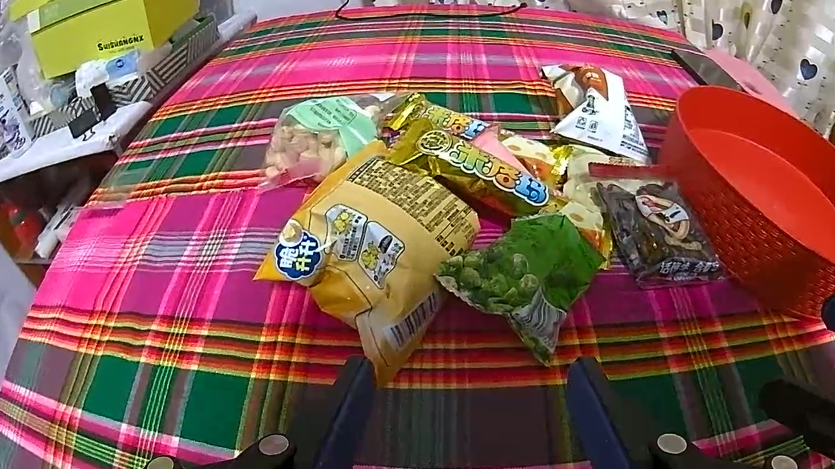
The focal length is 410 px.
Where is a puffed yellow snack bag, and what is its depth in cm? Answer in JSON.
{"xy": [373, 232], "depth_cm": 16.6}
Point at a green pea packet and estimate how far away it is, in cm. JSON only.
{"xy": [528, 277], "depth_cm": 17.2}
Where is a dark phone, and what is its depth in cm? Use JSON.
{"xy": [701, 68], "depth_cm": 45.1}
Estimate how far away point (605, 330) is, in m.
0.196
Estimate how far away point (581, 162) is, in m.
0.255
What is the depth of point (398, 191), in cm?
18.2
